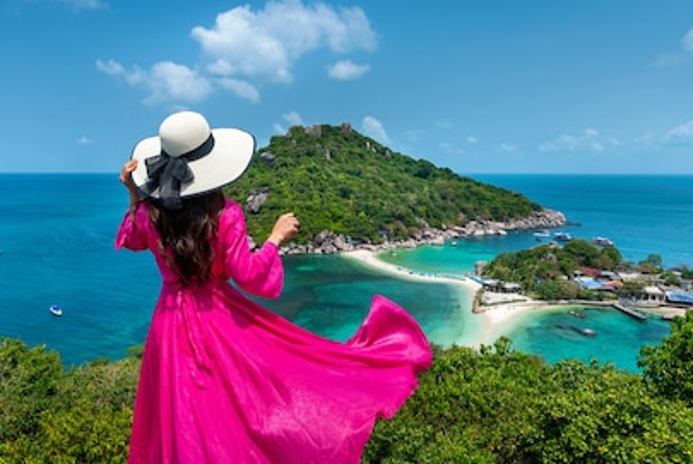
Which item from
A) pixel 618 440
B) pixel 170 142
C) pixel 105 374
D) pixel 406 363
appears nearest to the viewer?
pixel 170 142

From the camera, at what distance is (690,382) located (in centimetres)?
910

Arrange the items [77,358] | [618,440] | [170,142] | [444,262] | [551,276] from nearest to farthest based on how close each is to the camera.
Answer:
[170,142], [618,440], [77,358], [551,276], [444,262]

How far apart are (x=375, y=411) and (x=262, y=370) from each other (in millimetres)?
784

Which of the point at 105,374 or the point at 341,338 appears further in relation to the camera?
the point at 341,338

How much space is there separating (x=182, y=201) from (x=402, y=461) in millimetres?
5502

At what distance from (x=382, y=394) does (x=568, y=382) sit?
10.5 meters

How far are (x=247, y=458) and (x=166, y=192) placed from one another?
1.61m

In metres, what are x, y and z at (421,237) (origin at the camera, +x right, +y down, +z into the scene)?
(11.61, 0.89, 79.75)

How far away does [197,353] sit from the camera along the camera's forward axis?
3118 millimetres

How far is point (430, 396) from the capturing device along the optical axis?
10.1 meters

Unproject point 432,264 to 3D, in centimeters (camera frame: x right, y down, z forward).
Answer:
(1051, 408, 6351)

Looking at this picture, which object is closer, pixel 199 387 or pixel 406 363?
pixel 199 387

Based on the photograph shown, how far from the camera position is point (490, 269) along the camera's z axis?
55399mm

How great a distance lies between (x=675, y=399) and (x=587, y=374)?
11.7ft

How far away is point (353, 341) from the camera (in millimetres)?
4079

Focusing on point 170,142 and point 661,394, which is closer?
point 170,142

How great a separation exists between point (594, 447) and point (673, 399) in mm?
2598

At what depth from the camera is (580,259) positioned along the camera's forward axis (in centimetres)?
5943

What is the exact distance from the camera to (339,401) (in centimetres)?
328

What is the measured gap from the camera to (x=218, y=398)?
3082 millimetres

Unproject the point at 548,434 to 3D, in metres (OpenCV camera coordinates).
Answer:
(3.26, 3.28, 8.33)

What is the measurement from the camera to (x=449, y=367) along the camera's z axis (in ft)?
40.8
